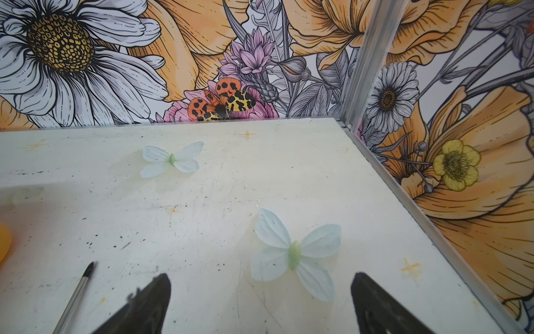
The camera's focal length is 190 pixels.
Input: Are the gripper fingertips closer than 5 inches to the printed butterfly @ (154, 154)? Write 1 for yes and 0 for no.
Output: 0
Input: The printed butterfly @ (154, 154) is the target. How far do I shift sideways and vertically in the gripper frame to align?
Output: left 7.0 inches / down 1.3 inches
